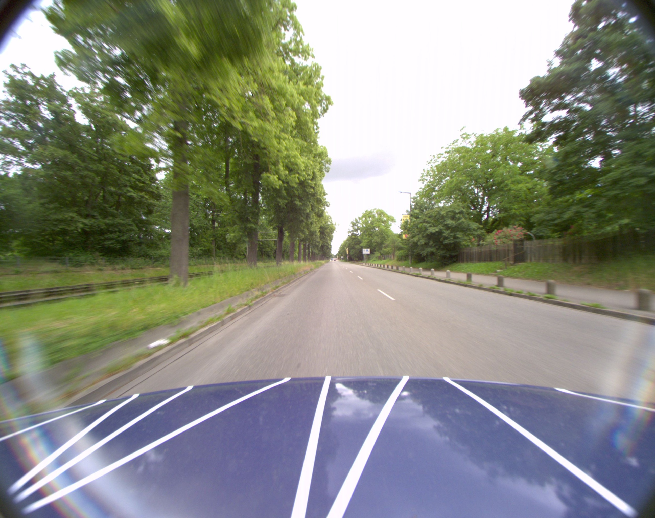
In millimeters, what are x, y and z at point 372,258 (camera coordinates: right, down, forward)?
(14324, -969, 75137)

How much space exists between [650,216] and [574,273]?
3.72 m

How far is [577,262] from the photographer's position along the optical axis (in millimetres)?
12626

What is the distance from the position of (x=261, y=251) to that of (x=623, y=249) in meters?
61.8

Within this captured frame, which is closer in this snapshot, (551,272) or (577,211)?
(577,211)

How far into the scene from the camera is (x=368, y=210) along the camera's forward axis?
260 feet

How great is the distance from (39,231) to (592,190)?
111ft

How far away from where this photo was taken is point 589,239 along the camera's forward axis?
12012 mm

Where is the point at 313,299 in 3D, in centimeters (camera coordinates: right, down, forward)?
(-63, 160, 970)

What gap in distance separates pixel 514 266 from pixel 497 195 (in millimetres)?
10512

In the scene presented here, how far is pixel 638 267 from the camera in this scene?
8954 millimetres

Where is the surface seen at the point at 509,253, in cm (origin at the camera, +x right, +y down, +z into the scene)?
(1349, -61, 1716)

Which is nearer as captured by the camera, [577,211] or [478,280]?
[577,211]

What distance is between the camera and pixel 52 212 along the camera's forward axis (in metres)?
16.9

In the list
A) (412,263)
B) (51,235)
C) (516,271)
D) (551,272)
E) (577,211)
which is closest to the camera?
(577,211)

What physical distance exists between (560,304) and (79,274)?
26.9m

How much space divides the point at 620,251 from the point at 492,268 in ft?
22.0

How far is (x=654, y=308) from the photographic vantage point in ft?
21.8

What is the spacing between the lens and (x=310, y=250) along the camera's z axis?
53306 millimetres

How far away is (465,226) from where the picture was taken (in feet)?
73.7

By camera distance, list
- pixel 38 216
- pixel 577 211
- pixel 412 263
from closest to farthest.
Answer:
pixel 577 211 < pixel 38 216 < pixel 412 263

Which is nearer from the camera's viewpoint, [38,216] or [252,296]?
[252,296]

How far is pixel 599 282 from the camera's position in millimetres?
9936
